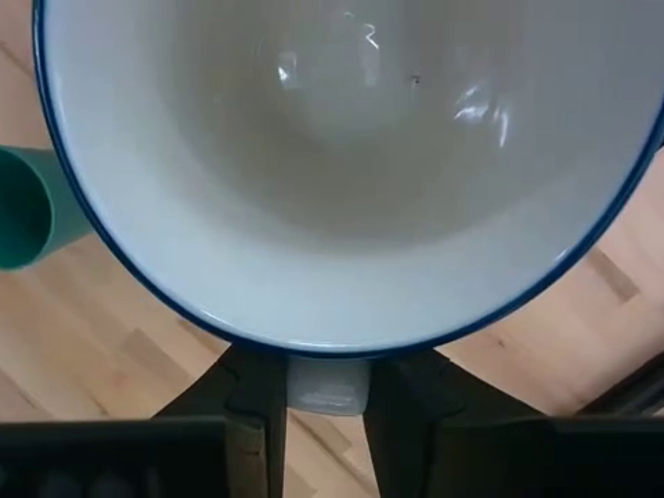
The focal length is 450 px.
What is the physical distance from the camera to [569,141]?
9.5 cm

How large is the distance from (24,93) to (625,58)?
399mm

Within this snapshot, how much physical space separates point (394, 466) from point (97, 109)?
0.283ft

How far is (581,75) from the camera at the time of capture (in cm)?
9.5

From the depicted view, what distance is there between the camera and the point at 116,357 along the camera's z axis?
383 millimetres

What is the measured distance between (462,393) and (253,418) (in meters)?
0.031

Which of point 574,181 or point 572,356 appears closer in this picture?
point 574,181

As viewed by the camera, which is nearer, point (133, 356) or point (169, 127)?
point (169, 127)

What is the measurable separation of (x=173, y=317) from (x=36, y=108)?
0.203m

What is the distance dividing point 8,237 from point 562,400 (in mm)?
433

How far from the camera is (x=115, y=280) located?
367 mm

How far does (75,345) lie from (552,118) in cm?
41.1

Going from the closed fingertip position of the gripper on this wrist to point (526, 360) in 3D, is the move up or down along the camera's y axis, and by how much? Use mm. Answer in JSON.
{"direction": "down", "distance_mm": 69}

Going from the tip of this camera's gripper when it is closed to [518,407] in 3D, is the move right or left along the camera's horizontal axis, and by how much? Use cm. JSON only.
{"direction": "right", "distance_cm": 2.7}

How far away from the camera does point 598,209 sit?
0.084m

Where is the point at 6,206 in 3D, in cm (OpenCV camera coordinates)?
(-23.2, -3.0, 29.6)

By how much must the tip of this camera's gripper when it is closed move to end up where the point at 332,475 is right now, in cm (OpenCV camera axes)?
(0.1, 18.2, 29.1)

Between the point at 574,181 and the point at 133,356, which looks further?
the point at 133,356

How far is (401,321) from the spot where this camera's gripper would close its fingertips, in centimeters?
3.1

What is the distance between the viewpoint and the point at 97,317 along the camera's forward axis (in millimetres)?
375

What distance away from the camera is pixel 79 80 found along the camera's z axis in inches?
3.18

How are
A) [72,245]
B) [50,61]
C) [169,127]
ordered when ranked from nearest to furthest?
[50,61] < [169,127] < [72,245]

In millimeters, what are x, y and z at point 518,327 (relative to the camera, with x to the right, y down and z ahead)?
(143, 60, 364)

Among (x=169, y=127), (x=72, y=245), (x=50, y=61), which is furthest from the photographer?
(x=72, y=245)

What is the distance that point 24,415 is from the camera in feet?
1.312

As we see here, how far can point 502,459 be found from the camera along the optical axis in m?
0.049

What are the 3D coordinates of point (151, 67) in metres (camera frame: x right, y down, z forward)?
(-0.041, -0.041, 0.097)
